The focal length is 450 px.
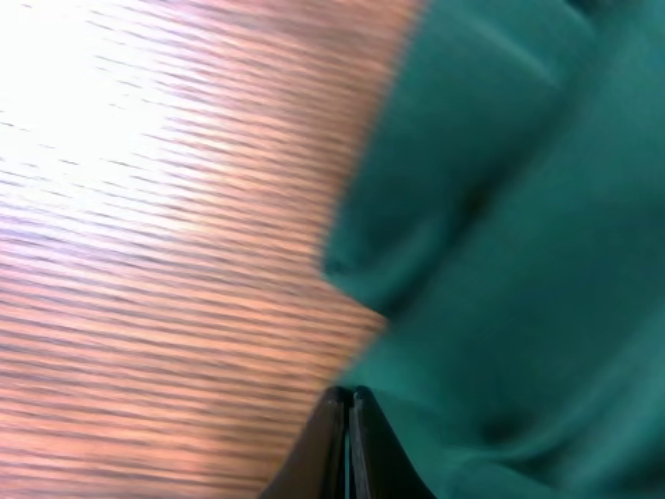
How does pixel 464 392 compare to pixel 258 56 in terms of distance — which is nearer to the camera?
pixel 258 56

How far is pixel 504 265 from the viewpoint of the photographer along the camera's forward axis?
104 millimetres

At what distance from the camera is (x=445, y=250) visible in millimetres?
102

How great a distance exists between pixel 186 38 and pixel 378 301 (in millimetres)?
66

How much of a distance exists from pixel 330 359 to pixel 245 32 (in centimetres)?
7.0

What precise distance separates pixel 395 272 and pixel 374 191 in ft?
0.061

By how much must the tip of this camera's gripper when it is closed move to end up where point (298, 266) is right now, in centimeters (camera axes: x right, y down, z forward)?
(-1.0, -3.0, 0.2)

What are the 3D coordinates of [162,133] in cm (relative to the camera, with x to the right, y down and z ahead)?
(-3.3, -2.3, 8.9)

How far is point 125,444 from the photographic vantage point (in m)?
0.100

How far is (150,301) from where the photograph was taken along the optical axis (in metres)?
0.095

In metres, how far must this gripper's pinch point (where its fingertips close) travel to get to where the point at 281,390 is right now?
0.016

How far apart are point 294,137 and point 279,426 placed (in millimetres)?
64

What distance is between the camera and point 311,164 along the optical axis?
9.3 cm

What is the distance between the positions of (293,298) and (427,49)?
0.059m

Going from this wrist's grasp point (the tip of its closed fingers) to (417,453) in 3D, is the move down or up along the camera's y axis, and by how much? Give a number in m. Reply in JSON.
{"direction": "down", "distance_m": 0.018}

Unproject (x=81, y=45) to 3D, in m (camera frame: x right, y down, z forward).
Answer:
(-0.047, -0.038, 0.085)

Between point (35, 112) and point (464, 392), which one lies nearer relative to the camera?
point (35, 112)

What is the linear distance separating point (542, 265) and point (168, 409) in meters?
0.092

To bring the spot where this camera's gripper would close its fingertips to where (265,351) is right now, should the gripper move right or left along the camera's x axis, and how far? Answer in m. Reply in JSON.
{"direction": "left", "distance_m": 0.018}

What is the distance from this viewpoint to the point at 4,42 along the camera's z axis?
0.084 metres

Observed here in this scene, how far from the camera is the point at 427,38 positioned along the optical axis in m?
0.091

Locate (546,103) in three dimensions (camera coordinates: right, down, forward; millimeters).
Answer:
(47, -32, 97)

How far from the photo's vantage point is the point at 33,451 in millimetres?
98

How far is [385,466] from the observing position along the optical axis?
0.061 m
